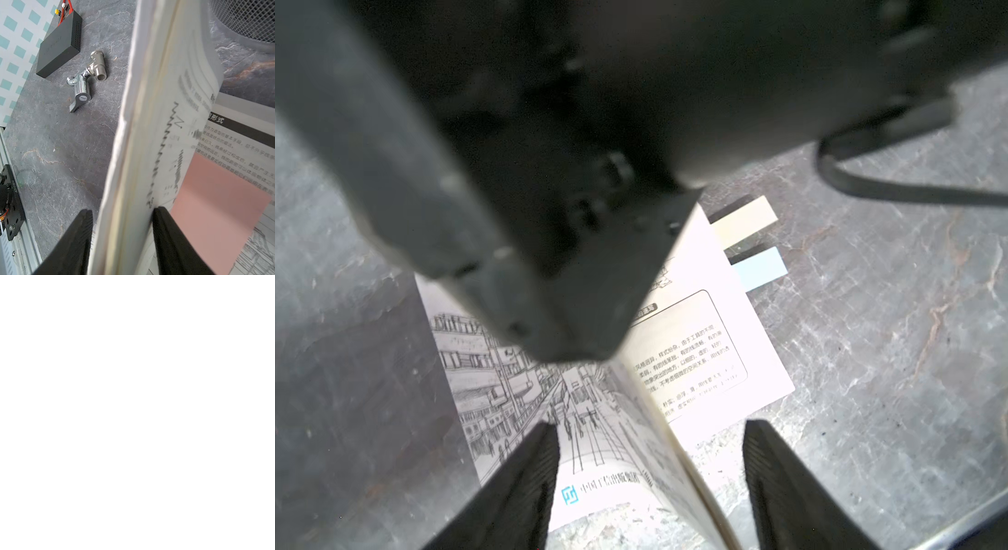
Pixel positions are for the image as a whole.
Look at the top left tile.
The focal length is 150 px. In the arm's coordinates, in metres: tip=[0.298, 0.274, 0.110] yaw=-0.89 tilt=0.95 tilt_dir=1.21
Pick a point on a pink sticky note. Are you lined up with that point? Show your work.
Pink sticky note: pixel (220, 214)
Where the gripper would land, going straight down: (174, 207)
Error right in the image ≈ 0.044 m
Error up in the image ≈ -0.003 m
Image right, in the arm's axes = (cos(yaw), sin(yaw)) = (cos(-0.89), sin(-0.89)) = (0.629, -0.777)
Image up, in the arm's axes = (-sin(yaw), cos(yaw)) = (0.777, 0.629)
Move = error right * image right + error up * image up = 0.044 * (0.629, -0.777) + (-0.003) * (0.777, 0.629) = (0.025, -0.036) m
New position = tip + move = (0.298, 0.274) + (0.025, -0.036) = (0.323, 0.238) m
Length of the move = sqrt(0.025^2 + (-0.036)^2) = 0.044 m
Lined up (within 0.02 m)? 0.044 >= 0.02, so no
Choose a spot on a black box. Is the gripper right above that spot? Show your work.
Black box: pixel (58, 52)
Where the gripper would land, going straight down: (174, 207)
Error right in the image ≈ -0.242 m
Error up in the image ≈ 0.309 m
Image right, in the arm's axes = (cos(yaw), sin(yaw)) = (cos(-0.89), sin(-0.89)) = (0.629, -0.777)
Image up, in the arm's axes = (-sin(yaw), cos(yaw)) = (0.777, 0.629)
Move = error right * image right + error up * image up = -0.242 * (0.629, -0.777) + 0.309 * (0.777, 0.629) = (0.088, 0.382) m
New position = tip + move = (0.298, 0.274) + (0.088, 0.382) = (0.386, 0.656) m
Length of the move = sqrt(0.088^2 + 0.382^2) = 0.392 m
Lined up (within 0.02 m)? 0.392 >= 0.02, so no
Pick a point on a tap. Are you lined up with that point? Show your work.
Tap: pixel (84, 78)
Where the gripper would land, going straight down: (174, 207)
Error right in the image ≈ -0.147 m
Error up in the image ≈ 0.206 m
Image right, in the arm's axes = (cos(yaw), sin(yaw)) = (cos(-0.89), sin(-0.89)) = (0.629, -0.777)
Image up, in the arm's axes = (-sin(yaw), cos(yaw)) = (0.777, 0.629)
Move = error right * image right + error up * image up = -0.147 * (0.629, -0.777) + 0.206 * (0.777, 0.629) = (0.068, 0.244) m
New position = tip + move = (0.298, 0.274) + (0.068, 0.244) = (0.366, 0.518) m
Length of the move = sqrt(0.068^2 + 0.244^2) = 0.253 m
Lined up (within 0.02 m)? 0.253 >= 0.02, so no
